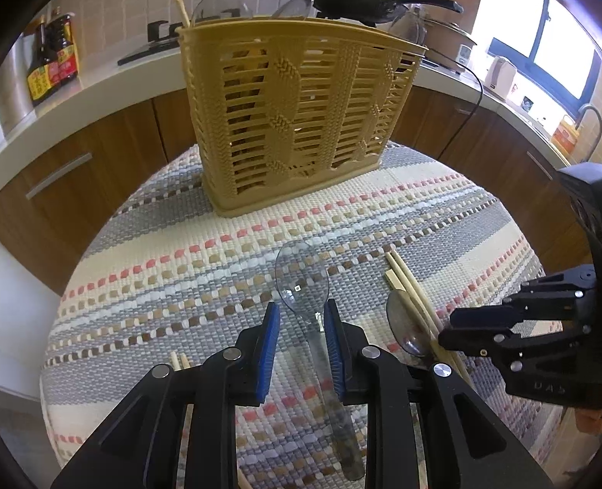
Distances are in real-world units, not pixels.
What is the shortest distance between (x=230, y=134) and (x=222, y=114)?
1.6cm

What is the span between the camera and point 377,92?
14.8 cm

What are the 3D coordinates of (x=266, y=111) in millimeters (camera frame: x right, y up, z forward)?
(-21, 80, 125)

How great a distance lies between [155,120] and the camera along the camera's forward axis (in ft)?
0.777

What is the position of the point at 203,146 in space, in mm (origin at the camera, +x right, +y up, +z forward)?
(-66, 67, 141)

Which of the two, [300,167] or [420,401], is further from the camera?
[300,167]

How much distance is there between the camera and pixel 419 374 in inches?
2.63

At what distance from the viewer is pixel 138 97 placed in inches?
7.40

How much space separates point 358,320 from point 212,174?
14.3 cm

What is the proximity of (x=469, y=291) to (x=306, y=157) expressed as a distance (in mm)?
184

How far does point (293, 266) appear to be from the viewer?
16.9 cm

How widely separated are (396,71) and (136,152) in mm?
326

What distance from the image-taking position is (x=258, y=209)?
19.2 centimetres

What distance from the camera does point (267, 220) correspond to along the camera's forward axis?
0.618 feet

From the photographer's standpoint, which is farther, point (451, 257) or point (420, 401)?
point (451, 257)

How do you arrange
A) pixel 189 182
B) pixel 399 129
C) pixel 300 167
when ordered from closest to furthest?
pixel 300 167 < pixel 189 182 < pixel 399 129

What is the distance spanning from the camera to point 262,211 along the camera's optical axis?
193mm

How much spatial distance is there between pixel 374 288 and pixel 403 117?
481 mm

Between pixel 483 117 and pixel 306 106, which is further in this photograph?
pixel 483 117

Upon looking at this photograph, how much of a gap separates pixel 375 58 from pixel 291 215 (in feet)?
0.461

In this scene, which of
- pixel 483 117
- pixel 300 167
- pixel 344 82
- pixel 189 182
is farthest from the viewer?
pixel 483 117

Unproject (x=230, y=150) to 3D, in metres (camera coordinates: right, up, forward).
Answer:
(-0.045, 0.060, 0.137)

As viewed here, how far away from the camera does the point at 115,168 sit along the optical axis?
24.9 cm
